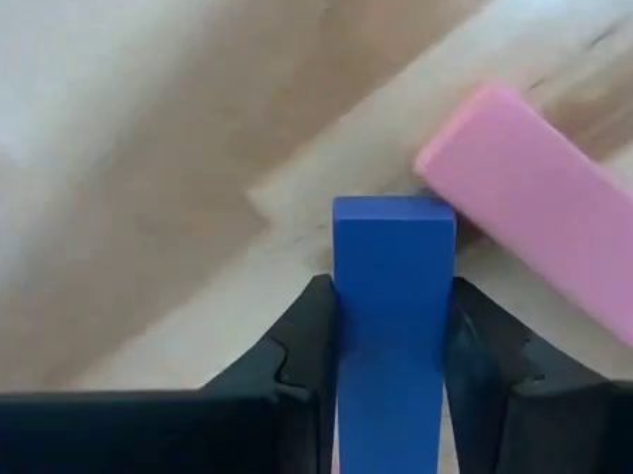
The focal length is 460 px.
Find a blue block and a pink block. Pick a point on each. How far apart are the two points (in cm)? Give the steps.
Blue block: pixel (392, 297), depth ≈ 9.8 cm
Pink block: pixel (582, 233), depth ≈ 10.2 cm
Gap in the image plane ≈ 4.5 cm
Depth gap = 10.2 − 9.8 = 0.4 cm
Total distance = √(gap in the image plane² + depth gap²) = √(4.5² + 0.4²) = 4.5 cm
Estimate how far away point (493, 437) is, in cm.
6.8
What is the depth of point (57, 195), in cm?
12.8
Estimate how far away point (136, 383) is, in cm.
15.0
